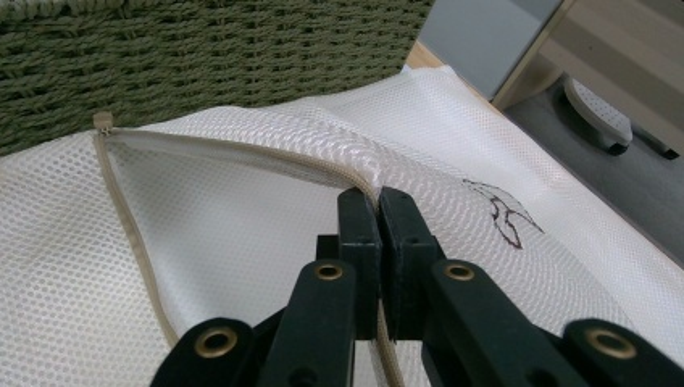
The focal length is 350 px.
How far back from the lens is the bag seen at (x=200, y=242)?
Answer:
about 22.2 cm
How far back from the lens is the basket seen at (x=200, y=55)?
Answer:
about 22.5 cm
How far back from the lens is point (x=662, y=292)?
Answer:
about 29.9 cm
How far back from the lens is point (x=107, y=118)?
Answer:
about 21.5 cm
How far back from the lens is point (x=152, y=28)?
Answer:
about 19.3 cm
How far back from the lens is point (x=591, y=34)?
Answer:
about 109.5 cm
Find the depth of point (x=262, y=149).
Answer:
about 14.9 cm
